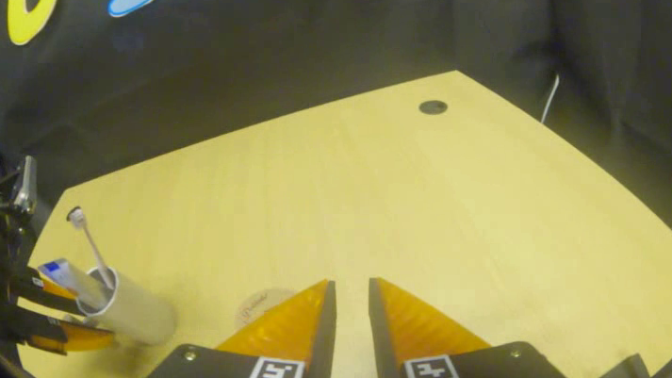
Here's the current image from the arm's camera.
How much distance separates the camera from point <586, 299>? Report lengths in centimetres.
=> About 20.1 centimetres
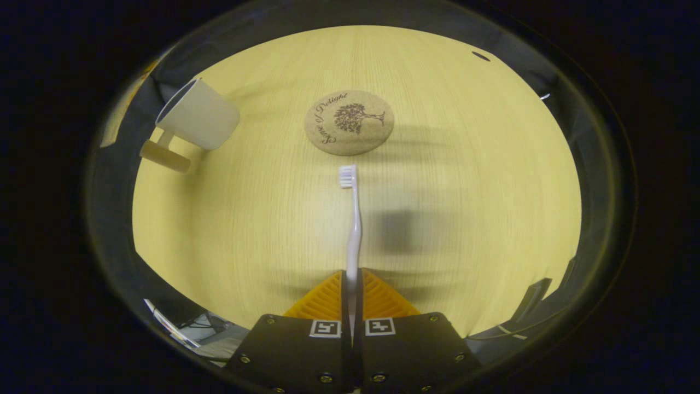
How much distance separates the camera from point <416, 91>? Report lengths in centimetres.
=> About 16.5 centimetres
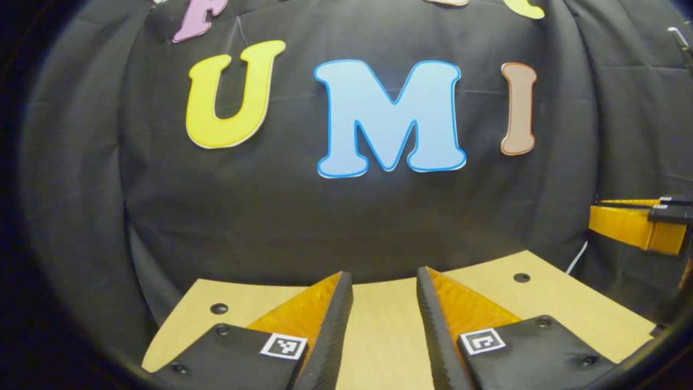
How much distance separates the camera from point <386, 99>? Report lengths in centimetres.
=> About 53.6 centimetres
